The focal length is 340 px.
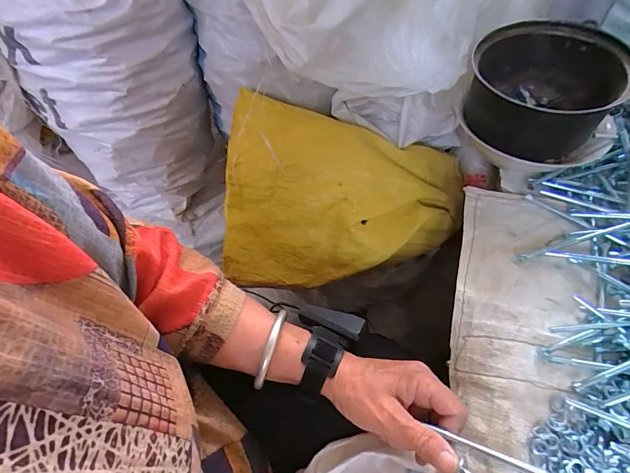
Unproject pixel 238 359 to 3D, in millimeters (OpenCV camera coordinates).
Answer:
(-72, 115, 318)

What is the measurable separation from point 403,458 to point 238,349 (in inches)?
7.12

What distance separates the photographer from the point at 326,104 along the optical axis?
566 mm

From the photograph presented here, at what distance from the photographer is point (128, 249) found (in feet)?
0.903

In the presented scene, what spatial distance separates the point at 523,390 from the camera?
0.325 meters

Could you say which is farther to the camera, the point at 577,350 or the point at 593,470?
the point at 577,350

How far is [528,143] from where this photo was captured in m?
0.427

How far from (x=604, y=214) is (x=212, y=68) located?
1.881ft

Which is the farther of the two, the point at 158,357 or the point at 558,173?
the point at 558,173

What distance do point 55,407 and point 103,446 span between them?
3.6 cm

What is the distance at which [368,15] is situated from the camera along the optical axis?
536 millimetres

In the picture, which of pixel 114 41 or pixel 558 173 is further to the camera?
pixel 558 173

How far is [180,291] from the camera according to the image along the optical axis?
30.1 cm

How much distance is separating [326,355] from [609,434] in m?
0.258

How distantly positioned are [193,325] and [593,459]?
361mm

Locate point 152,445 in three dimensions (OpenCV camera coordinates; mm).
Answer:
(-100, 128, 209)

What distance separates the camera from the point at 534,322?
0.357 m

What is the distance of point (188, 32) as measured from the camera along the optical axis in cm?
48.9

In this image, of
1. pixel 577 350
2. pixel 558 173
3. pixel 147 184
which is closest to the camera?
pixel 577 350

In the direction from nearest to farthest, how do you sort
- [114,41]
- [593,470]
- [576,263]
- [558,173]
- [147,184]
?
[593,470] < [576,263] < [114,41] < [558,173] < [147,184]

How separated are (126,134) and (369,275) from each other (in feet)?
1.510

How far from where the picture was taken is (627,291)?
362 mm

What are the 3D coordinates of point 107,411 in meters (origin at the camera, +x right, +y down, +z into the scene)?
(-0.116, 0.098, 0.190)
